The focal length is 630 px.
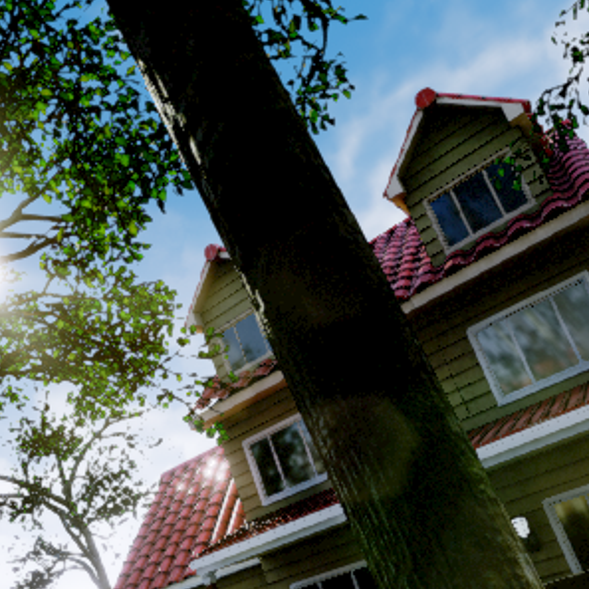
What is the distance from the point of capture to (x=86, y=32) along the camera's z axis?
9850 mm

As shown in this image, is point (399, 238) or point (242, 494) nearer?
point (242, 494)

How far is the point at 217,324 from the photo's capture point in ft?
44.4

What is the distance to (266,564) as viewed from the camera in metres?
11.9

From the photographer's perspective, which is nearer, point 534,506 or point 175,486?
point 534,506

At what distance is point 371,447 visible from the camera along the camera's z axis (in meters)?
2.18

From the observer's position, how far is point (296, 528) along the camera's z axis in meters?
9.46

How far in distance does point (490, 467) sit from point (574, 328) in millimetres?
2800

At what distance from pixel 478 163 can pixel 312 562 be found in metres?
7.66

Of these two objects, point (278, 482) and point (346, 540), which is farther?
point (278, 482)

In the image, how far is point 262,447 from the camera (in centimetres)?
1249

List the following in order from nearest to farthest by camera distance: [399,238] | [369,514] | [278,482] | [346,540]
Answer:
[369,514]
[346,540]
[278,482]
[399,238]

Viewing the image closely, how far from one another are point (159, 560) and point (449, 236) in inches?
398

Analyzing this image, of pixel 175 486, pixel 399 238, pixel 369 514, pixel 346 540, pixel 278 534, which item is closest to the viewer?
pixel 369 514

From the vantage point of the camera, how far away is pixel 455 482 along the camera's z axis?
2126 mm

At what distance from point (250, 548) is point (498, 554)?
8611 millimetres

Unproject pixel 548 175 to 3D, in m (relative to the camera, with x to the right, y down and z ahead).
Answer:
(4.34, -1.91, 11.58)

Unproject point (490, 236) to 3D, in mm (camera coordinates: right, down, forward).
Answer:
(3151, -829, 10668)

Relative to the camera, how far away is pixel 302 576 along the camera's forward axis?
1144 centimetres

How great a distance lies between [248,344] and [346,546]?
451 centimetres

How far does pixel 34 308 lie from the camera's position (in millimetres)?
19543

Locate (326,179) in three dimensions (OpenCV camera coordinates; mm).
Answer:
(124, -435, 2678)

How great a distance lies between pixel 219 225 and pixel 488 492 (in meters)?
1.49
